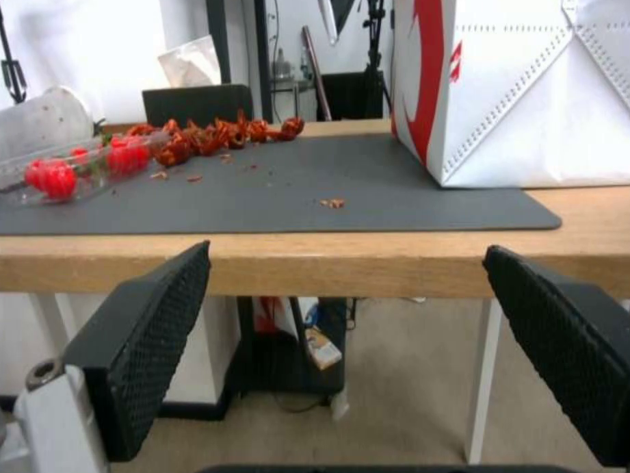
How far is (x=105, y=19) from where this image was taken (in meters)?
0.79

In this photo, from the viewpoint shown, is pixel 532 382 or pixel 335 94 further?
pixel 335 94

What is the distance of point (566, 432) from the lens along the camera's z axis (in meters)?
1.01

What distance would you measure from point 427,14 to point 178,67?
639 mm

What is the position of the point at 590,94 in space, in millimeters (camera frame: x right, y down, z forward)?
(218, -84, 258)

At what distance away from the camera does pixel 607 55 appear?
25.2 centimetres

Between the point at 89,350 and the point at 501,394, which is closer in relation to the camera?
the point at 89,350

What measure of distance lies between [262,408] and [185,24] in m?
0.96

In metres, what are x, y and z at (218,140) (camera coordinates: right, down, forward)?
(-0.145, -0.108, 0.498)

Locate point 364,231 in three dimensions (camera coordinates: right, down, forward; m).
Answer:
(0.033, -0.003, 0.219)

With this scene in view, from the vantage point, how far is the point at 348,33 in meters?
2.61

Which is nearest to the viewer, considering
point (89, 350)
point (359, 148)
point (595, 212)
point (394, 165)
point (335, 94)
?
point (89, 350)

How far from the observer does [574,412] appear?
0.269 feet

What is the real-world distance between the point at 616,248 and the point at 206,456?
3.719 ft

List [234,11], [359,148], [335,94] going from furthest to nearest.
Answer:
[335,94] → [234,11] → [359,148]

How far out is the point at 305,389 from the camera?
115.6cm

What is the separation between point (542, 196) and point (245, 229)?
23.0 centimetres

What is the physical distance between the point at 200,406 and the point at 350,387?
538 millimetres

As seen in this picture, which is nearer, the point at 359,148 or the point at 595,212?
the point at 595,212

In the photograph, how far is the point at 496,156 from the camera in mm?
270

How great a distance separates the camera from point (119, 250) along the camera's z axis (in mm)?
224

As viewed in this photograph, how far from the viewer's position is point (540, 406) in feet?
3.59

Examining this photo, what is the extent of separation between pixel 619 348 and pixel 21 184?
42.2 cm
